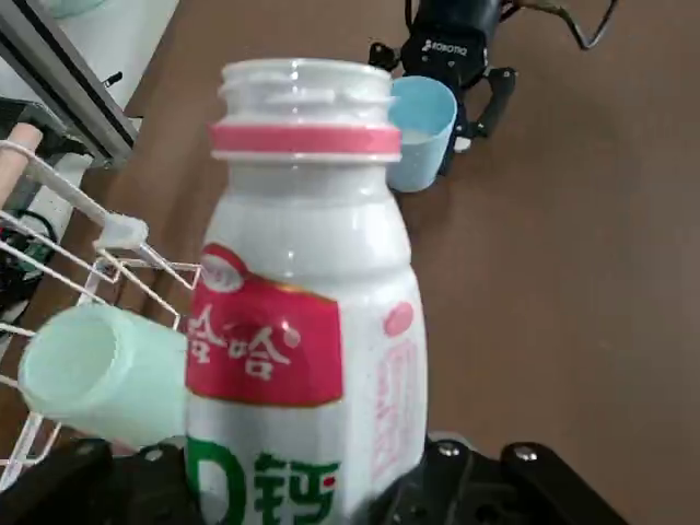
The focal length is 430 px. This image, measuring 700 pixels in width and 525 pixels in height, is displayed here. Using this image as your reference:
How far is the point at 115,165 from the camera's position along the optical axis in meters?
0.46

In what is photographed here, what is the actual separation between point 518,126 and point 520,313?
208 mm

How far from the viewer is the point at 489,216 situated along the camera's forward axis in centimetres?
39.9

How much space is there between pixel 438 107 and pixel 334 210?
32.3 cm

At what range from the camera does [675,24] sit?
487 millimetres

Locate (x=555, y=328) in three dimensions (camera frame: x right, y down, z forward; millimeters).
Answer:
(168, 50, 349)

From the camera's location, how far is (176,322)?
1.238 ft

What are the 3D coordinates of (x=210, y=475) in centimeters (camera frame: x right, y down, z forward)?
(-2.9, 4.3, 8.7)

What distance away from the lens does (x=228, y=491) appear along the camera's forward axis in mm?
86

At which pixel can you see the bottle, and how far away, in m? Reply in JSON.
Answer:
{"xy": [307, 318], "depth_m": 0.079}

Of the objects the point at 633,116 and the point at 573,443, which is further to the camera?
the point at 633,116

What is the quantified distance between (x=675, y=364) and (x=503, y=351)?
0.428 ft

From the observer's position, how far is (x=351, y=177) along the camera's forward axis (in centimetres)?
8.2

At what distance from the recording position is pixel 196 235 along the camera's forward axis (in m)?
0.42

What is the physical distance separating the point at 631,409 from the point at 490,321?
120 mm

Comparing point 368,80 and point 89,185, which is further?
point 89,185

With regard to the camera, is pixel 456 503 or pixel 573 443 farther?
pixel 573 443

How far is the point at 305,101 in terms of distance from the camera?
0.08 meters
